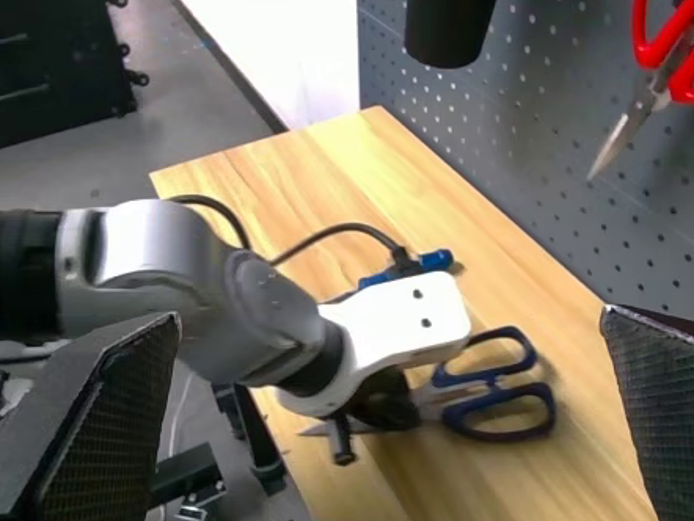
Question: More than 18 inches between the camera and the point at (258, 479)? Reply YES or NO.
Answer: YES

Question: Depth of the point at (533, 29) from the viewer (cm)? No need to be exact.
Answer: about 49 centimetres

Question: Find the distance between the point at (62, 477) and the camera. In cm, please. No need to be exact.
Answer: about 6 centimetres

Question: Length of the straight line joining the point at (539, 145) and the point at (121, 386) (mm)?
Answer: about 515 millimetres

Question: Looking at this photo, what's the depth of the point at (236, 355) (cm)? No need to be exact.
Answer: about 30 centimetres

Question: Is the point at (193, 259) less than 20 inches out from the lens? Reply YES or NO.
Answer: YES

